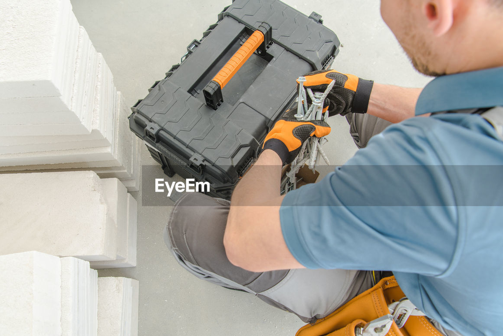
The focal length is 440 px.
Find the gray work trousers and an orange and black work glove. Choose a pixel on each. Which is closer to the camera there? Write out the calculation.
Gray work trousers: pixel (272, 286), depth: about 86.9 cm
Orange and black work glove: pixel (342, 91), depth: about 99.9 cm
Comparison: 86.9 < 99.9
Closer to the camera: gray work trousers
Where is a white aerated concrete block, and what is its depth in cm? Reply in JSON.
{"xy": [114, 322], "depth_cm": 104.7}
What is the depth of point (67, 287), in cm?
89.8
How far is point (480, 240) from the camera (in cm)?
55.3
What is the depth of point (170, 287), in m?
1.19
